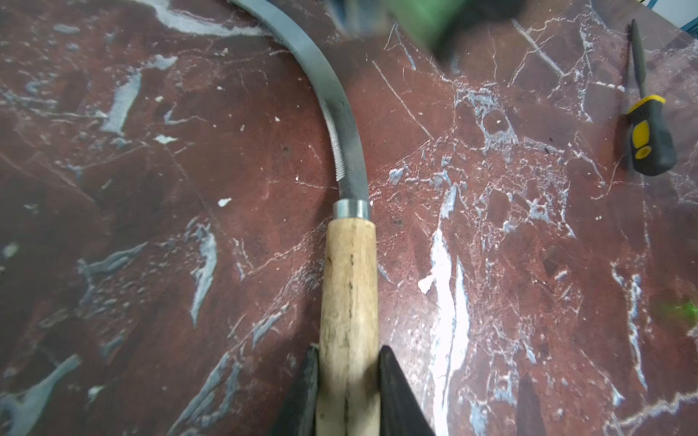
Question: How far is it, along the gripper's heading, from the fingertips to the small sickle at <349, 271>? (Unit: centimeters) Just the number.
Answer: 1.0

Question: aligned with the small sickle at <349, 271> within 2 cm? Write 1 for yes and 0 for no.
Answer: 0

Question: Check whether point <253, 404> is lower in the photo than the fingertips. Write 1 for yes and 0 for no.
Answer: 1

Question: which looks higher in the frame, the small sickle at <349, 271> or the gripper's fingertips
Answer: the small sickle at <349, 271>

